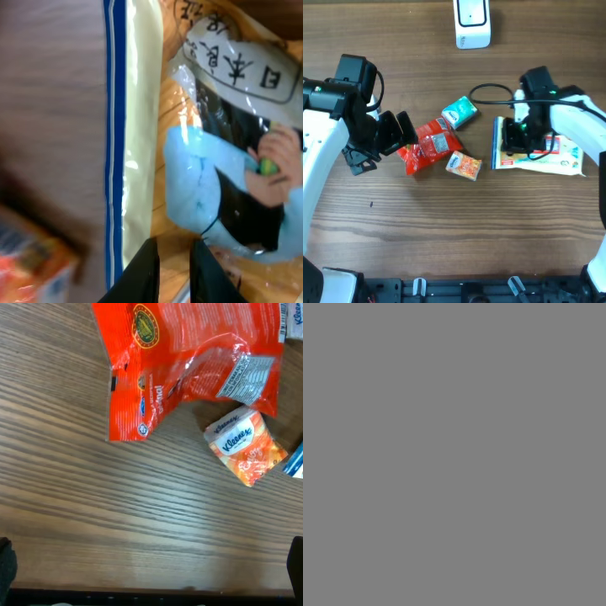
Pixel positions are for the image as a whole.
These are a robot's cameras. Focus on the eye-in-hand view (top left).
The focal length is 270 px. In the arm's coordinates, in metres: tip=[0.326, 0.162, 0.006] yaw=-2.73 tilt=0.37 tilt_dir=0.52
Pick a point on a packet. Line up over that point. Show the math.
Packet: pixel (245, 160)
Spot straight below the gripper: (173, 250)
Gap right in the image ≈ 0.019 m
Gap up in the image ≈ 0.038 m
Image right, in the arm's axes = (cos(yaw), sin(yaw)) = (cos(-2.73), sin(-2.73)) = (-0.916, -0.400)
Image up, in the arm's axes = (-sin(yaw), cos(yaw)) = (0.400, -0.916)
Move = gap right · image right + gap up · image up = 0.019 · (-0.916, -0.400) + 0.038 · (0.400, -0.916) = (-0.002, -0.042) m
Target = tip + move = (0.326, 0.162) + (-0.002, -0.042) = (0.324, 0.120) m
Distance to move = √((-0.002)² + (-0.042)²) = 0.042 m
Already lined up (within 0.02 m)? 0.042 ≥ 0.02, so no
